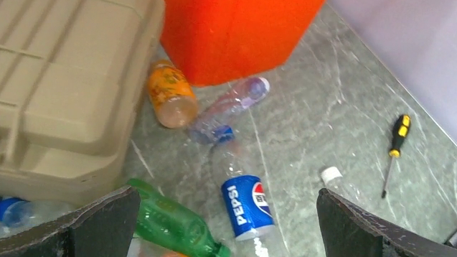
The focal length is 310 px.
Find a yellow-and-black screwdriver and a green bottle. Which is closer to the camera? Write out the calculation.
Yellow-and-black screwdriver: pixel (404, 122), depth ~ 61.2 cm
Green bottle: pixel (171, 227), depth ~ 36.5 cm
Depths: 36.5 < 61.2
Closer to the camera: green bottle
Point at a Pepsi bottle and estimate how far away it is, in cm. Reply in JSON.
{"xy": [262, 253], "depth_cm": 44.1}
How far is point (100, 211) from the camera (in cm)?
10.8
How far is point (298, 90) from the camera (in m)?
0.614
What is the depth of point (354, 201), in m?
0.526
